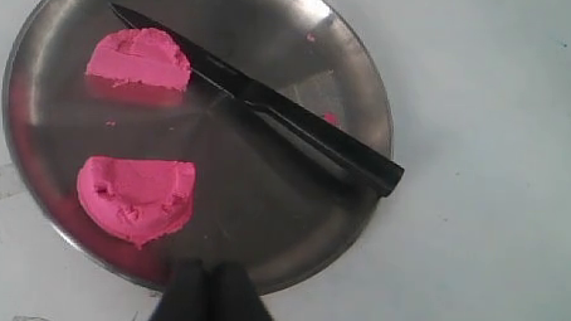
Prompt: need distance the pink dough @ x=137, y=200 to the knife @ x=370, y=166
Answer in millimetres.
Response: 154 mm

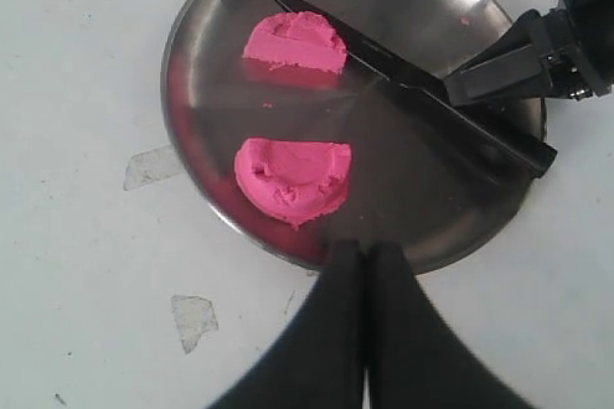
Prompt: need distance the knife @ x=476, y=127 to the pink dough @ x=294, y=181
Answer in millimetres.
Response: 132 mm

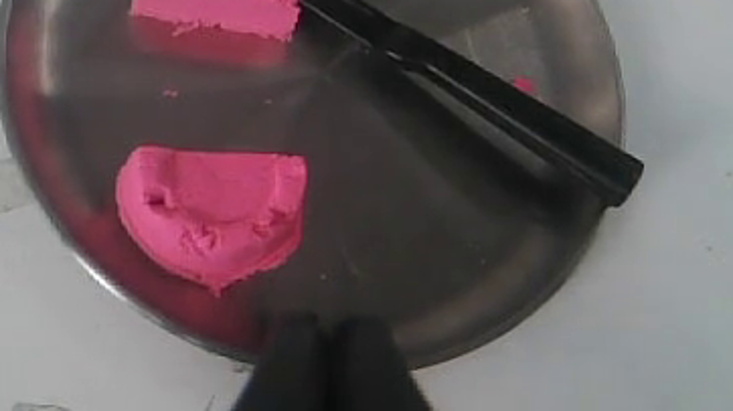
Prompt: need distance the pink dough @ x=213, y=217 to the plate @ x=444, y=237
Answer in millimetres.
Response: 100 mm

